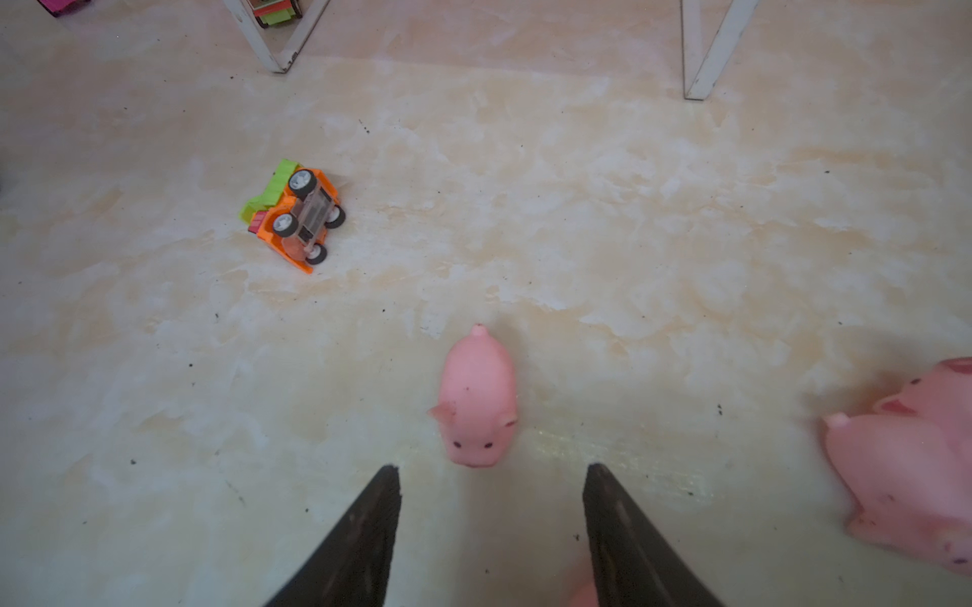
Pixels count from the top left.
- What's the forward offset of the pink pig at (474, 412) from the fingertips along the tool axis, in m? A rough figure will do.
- It's 0.03 m.
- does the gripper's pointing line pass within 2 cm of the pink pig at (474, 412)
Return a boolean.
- True
